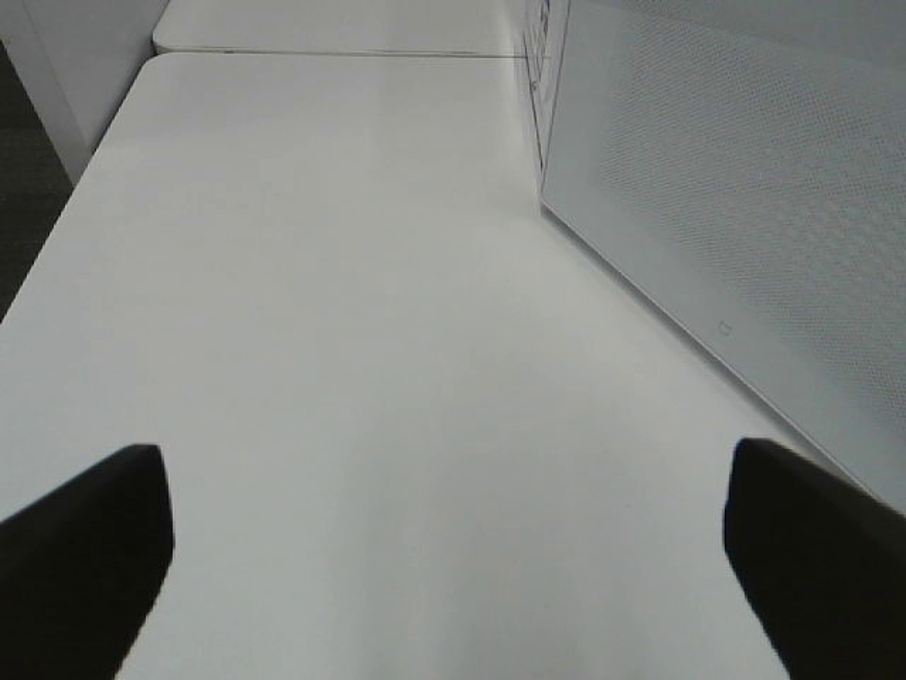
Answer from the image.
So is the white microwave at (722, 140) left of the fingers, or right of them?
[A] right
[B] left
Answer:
[A]
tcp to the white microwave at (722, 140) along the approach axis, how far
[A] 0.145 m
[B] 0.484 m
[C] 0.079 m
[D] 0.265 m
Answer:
[D]
